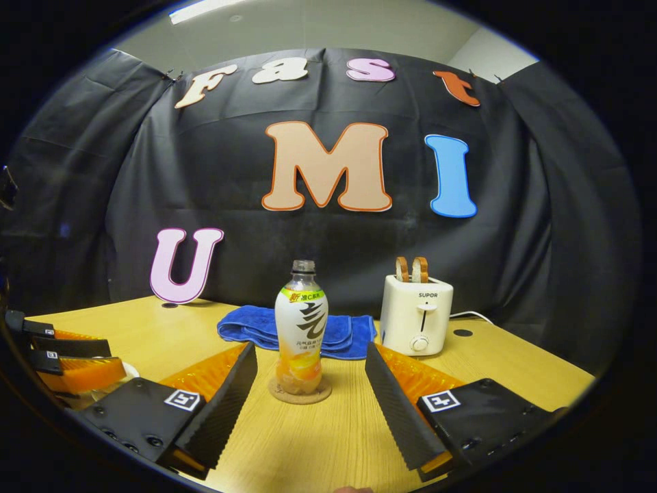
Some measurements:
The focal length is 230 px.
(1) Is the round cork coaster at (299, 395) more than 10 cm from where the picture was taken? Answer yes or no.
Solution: yes
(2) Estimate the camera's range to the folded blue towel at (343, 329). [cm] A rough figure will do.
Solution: 45 cm
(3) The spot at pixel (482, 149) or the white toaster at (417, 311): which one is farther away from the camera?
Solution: the spot at pixel (482, 149)
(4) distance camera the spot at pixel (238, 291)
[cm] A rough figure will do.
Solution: 64 cm
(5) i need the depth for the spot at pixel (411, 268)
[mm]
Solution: 581 mm
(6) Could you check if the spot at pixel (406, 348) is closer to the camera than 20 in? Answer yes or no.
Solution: yes
